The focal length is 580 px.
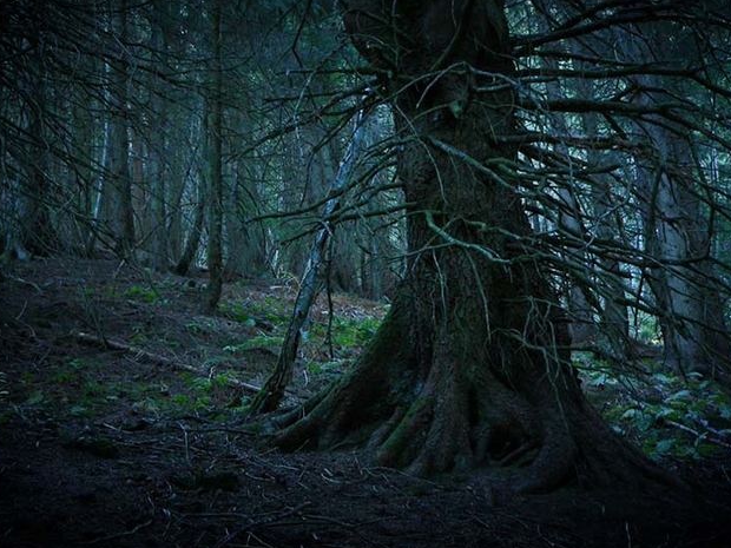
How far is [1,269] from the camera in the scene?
31.0 feet

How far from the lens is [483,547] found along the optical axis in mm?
2949

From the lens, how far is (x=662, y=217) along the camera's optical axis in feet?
11.5

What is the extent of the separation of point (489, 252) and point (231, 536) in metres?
2.07

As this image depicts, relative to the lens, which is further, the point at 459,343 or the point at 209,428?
the point at 209,428

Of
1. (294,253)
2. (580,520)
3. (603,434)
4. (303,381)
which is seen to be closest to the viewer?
(580,520)

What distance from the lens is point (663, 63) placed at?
3.51 meters

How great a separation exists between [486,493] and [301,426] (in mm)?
1571

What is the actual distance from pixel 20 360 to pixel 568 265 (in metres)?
6.26

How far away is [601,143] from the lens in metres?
3.73

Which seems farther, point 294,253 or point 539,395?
point 294,253

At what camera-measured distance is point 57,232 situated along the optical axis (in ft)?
16.0

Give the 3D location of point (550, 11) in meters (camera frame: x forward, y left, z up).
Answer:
(7.14, -2.31, 3.29)

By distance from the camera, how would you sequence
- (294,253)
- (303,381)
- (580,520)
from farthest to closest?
1. (294,253)
2. (303,381)
3. (580,520)

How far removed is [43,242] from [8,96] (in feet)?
5.59

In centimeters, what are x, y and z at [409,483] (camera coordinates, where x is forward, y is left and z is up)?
(373, -28, -133)

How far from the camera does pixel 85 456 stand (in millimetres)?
3961

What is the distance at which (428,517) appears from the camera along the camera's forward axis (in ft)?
10.7

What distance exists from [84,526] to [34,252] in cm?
1074

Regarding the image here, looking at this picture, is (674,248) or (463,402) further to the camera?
(674,248)

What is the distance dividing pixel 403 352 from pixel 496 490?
4.34 ft

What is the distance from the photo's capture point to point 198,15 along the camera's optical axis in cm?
755

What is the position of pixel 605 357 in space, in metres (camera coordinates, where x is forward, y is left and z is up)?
(3.52, -1.45, -0.50)
